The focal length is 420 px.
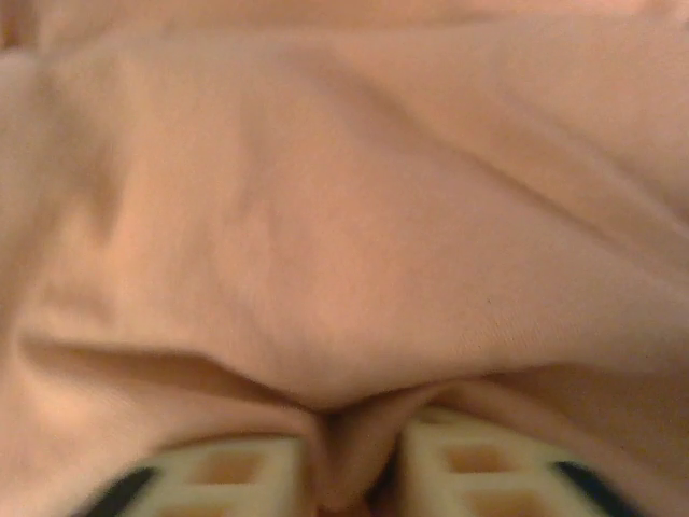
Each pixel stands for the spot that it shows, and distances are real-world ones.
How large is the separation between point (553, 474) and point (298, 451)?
39mm

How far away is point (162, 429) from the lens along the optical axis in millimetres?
78

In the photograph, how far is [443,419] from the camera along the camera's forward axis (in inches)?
3.09

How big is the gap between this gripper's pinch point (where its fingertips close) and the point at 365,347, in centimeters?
2.1

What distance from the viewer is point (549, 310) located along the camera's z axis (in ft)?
0.275

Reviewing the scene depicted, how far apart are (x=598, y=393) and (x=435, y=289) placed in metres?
0.041

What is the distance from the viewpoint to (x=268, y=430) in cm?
7.5

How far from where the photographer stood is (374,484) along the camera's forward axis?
0.077 m

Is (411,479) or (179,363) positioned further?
(179,363)

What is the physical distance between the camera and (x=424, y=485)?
6.1 cm

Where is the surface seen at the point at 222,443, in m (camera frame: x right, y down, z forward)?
(-0.021, 0.031, 0.071)

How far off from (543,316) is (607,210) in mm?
35

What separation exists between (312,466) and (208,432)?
2.5 centimetres

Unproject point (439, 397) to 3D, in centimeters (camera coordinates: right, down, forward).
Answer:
(1.8, 2.8, 8.4)

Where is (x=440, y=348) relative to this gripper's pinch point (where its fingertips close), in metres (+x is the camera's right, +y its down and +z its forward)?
(0.017, -0.018, -0.012)

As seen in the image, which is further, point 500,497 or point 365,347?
point 365,347

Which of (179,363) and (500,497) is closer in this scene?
(500,497)

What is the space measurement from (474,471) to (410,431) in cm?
1.2

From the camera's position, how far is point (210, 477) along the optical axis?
0.062 meters

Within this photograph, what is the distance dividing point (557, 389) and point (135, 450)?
86 millimetres

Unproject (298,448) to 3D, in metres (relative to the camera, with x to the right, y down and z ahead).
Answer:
(-0.008, 0.032, 0.070)

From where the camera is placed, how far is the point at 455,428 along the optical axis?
7.5 cm

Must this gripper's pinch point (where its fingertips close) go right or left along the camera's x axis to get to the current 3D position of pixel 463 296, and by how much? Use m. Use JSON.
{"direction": "right", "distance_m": 0.022}

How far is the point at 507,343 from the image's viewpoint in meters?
0.082
